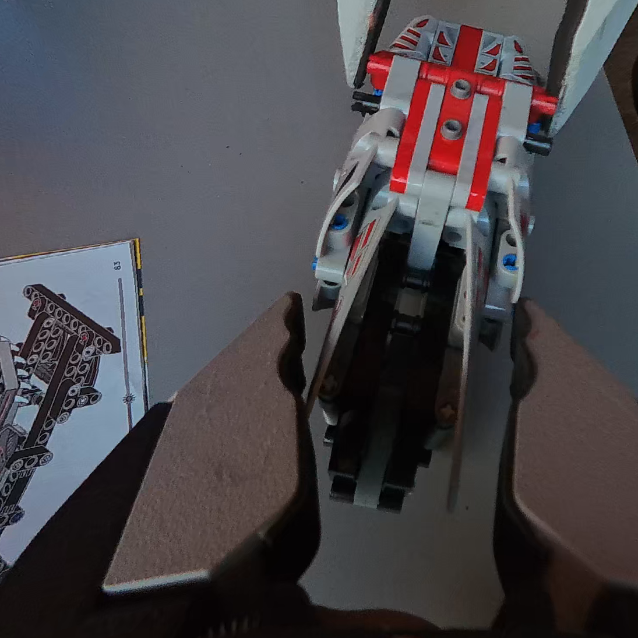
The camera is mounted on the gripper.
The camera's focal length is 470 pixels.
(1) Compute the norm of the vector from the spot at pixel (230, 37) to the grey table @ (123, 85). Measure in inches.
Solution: 2.4 inches
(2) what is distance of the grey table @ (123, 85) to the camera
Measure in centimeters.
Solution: 26.0 centimeters
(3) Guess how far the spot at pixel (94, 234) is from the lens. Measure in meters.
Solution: 0.228 meters
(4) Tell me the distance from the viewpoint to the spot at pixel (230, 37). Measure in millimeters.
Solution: 269 millimeters
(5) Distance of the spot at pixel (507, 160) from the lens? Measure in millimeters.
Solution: 118 millimeters
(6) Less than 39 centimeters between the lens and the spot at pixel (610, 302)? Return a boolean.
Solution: true
